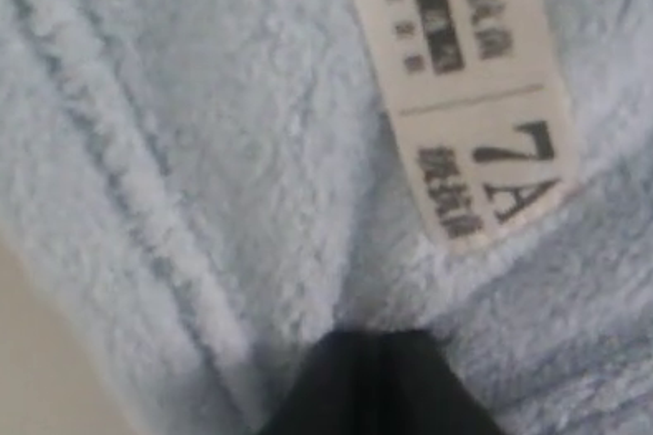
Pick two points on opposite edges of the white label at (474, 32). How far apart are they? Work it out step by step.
True size ≈ 2.0 cm
Endpoints: (371, 58), (545, 15)
Size in the image = √((545 − 371)² + (58 − 15)²) = 179 px
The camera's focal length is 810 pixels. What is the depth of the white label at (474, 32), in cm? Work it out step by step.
Distance = focal length × true size / size in the image = 810 × 2.0 / 179 = 9.1 cm
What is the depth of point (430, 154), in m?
0.102
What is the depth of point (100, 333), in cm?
11.3
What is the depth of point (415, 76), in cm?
9.7
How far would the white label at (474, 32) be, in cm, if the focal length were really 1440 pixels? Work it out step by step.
Distance = focal length × true size / size in the image = 1440 × 2.0 / 179 = 16.1 cm
